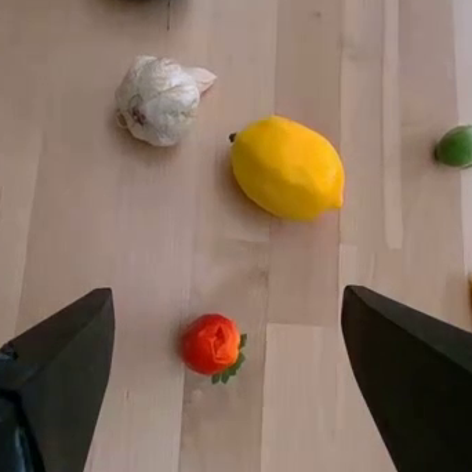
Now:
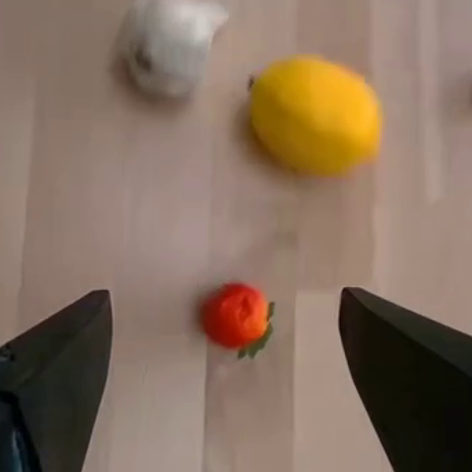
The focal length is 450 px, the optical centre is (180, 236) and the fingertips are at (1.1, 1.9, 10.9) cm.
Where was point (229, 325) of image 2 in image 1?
[205, 352]
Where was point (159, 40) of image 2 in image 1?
[153, 97]
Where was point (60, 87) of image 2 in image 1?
[62, 134]
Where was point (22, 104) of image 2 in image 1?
[28, 148]
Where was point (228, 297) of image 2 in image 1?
[205, 327]
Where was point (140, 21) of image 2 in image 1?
[137, 81]
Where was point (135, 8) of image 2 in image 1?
[134, 70]
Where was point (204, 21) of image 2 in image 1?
[194, 81]
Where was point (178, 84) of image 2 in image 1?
[169, 136]
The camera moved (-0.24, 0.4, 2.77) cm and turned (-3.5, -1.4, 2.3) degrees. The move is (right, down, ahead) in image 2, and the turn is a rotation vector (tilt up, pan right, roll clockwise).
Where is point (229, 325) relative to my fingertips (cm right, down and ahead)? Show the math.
In image 1: (205, 352)
Lens distortion: small
With the camera's turn undone = (205, 352) rotated by (3.5, 1.4, -2.3) degrees = (220, 322)
Parallax in x = 220 - 229 = -9 px, too small to triangulate
Estimated depth ~ 20.3 cm
Right of the camera = (x - centre x) * depth / focal length = (229 - 180) * 20.3 / 450 = 2.2 cm
Down from the camera = (y - centre y) * depth / focal length = (325 - 236) * 20.3 / 450 = 4.0 cm
Offset = (right, down, depth) - fingertips = (2.2, 4.0, 20.3) - (1.1, 1.9, 10.9) = (1.1, 2.1, 9.4) cm
Between the fingers? no
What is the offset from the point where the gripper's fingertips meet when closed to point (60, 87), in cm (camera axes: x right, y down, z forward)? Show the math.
In image 1: (62, 134)
Lens distortion: small
With the camera's turn undone = (62, 134) rotated by (3.5, 1.4, -2.3) degrees = (67, 110)
Parallax in y = 110 - 87 = 23 px
Pixels from centre = 110 - 236 = -126 px
Depth = (focal length * move down - pixels from centre * move ahead) / parallax = (450 * 0.4 - (-126) * 2.77) / 23 = (180 - (-349.02)) / 23 = 529.02 / 23 = 23.0 cm
Right of the camera = (x - centre x) * depth / focal length = (60 - 180) * 23.0 / 450 = -6.1 cm
Down from the camera = (y - centre y) * depth / focal length = (87 - 236) * 23.0 / 450 = -7.6 cm
Offset = (right, down, depth) - fingertips = (-6.1, -7.6, 23.0) - (1.1, 1.9, 10.9) = (-7.2, -9.5, 12.1) cm
Between the fingers? no
